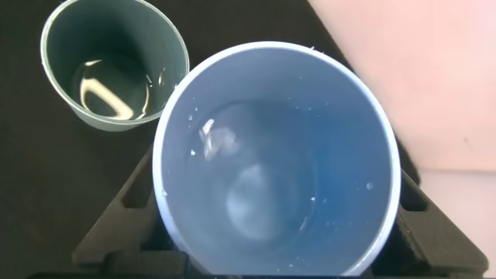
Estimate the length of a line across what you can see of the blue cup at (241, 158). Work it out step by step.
True size ≈ 7.1 cm
Edge pixels: (153, 158), (397, 158)
Size in pixels = 397 − 153 = 244 px
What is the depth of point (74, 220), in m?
0.203
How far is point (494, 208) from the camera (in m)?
0.388
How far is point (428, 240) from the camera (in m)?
0.068
